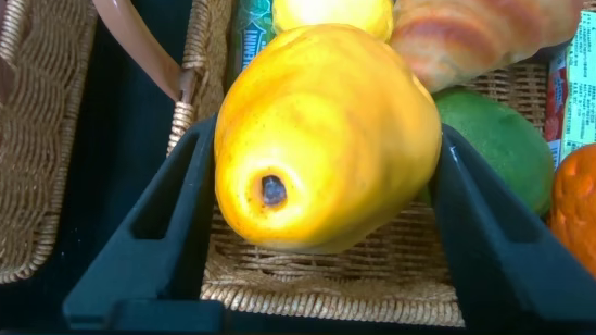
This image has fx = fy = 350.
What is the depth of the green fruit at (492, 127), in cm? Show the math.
Physical size ≈ 6.3 cm
Edge pixels: (453, 88), (551, 187)
Size in pixels = √((551 - 453)² + (187 - 88)²) = 139 px
Distance from the camera = focal length × physical size / size in pixels = 350 × 6.3 / 139 = 15.9 cm
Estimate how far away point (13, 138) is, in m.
0.174
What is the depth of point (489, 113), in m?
0.160
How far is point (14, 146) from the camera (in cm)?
17.5
